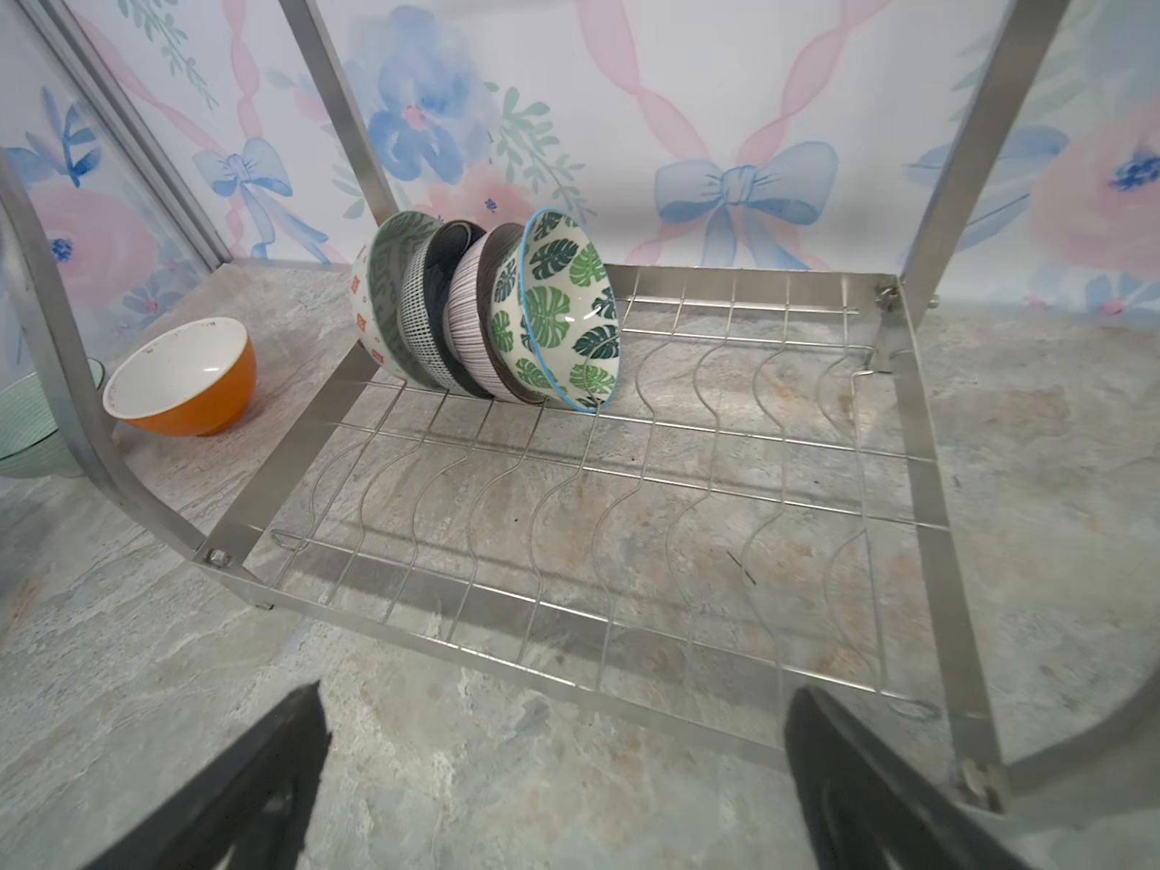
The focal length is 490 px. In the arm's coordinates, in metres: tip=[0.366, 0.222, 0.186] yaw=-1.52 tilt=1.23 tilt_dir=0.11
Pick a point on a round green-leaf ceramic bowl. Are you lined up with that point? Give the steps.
Round green-leaf ceramic bowl: pixel (554, 318)
Spot straight below the gripper: (611, 834)
Error right in the image: about -0.015 m
Error up in the image: about 0.284 m
Image right, in the arm's axes = (cos(yaw), sin(yaw)) = (cos(-1.52), sin(-1.52)) = (0.051, -0.999)
Image up, in the arm's axes = (-sin(yaw), cos(yaw)) = (0.999, 0.051)
Move = error right * image right + error up * image up = -0.015 * (0.051, -0.999) + 0.284 * (0.999, 0.051) = (0.283, 0.029) m
Goal = tip + move = (0.366, 0.222) + (0.283, 0.029) = (0.649, 0.251) m
Distance to move = sqrt(0.283^2 + 0.029^2) = 0.284 m
Lined up (within 0.02 m)? 0.284 >= 0.02, so no
